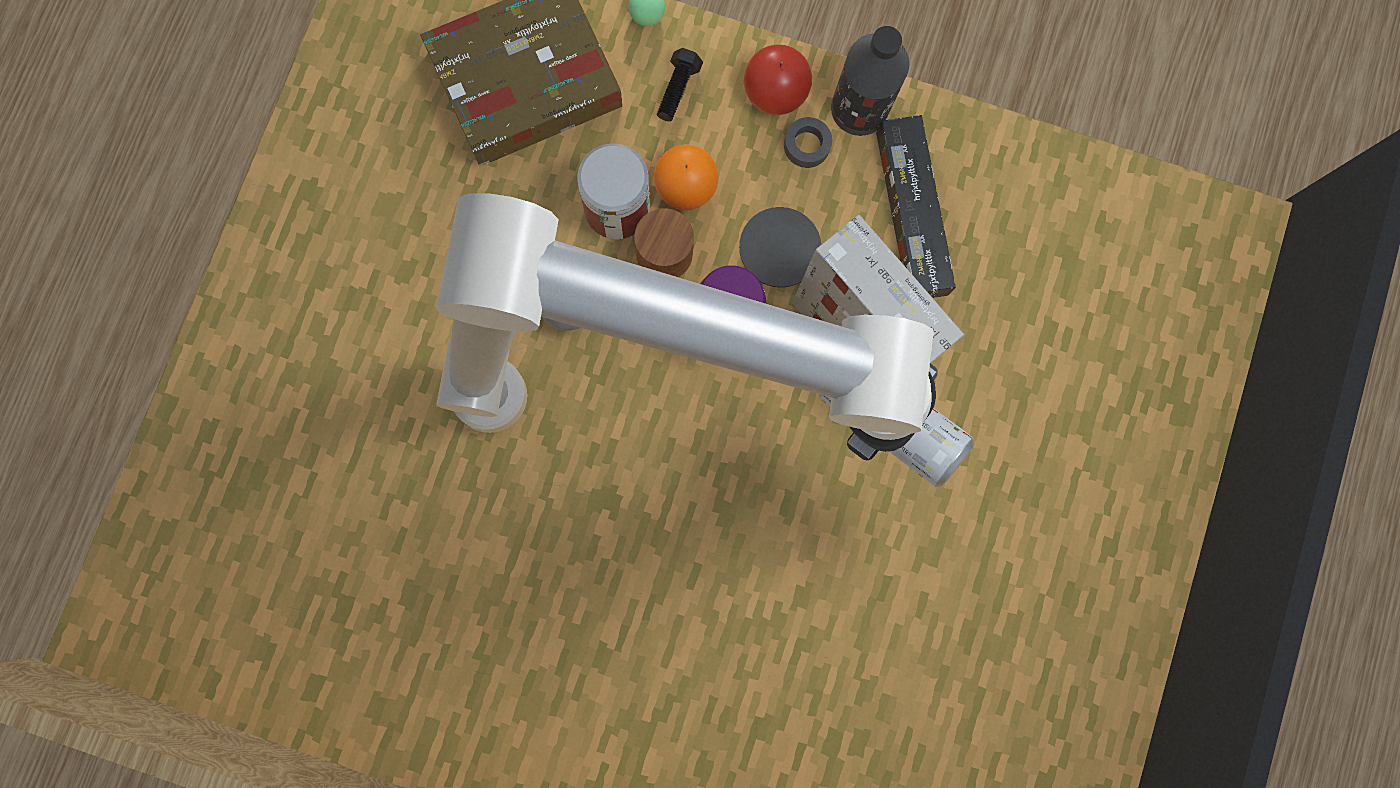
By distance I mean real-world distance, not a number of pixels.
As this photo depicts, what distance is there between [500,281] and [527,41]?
72.7 cm

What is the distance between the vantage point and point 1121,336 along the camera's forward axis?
4.387 ft

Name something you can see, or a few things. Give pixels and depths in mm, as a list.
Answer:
- cylinder (664, 242): 1274 mm

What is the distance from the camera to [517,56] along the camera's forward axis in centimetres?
132.0

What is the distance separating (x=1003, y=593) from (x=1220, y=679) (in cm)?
22.9

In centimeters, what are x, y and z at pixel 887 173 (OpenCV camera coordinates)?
(21.2, -24.9, 134.1)

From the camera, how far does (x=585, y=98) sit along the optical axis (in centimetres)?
131.4

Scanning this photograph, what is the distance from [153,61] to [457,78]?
1.038m

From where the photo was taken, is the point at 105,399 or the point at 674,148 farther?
the point at 105,399

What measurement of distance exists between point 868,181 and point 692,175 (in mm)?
213

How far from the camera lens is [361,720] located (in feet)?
4.098

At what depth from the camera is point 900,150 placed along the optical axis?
1324 millimetres

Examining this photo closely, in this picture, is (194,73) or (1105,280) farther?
(194,73)

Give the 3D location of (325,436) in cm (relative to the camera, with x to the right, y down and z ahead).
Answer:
(-40.8, 4.6, 129.5)

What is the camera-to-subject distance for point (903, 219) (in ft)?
4.303

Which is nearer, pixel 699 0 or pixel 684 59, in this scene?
pixel 684 59

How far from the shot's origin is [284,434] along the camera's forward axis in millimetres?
1294

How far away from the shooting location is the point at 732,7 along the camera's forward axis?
6.916 feet
